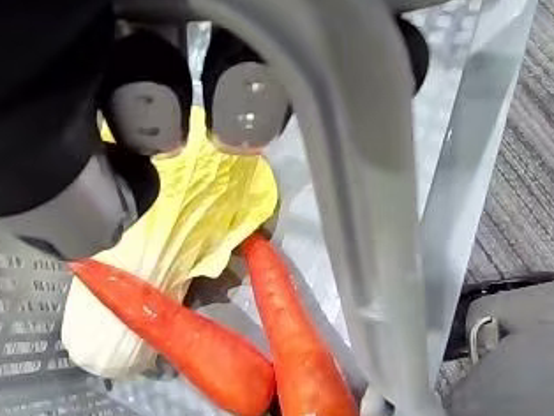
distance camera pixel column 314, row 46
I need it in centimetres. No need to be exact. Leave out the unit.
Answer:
6
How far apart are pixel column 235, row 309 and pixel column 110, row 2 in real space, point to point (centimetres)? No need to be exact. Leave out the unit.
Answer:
32
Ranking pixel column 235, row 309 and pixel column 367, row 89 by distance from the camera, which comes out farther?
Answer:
pixel column 235, row 309
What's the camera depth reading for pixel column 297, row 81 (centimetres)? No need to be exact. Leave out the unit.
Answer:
7
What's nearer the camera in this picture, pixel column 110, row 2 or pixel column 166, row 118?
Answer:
pixel column 110, row 2
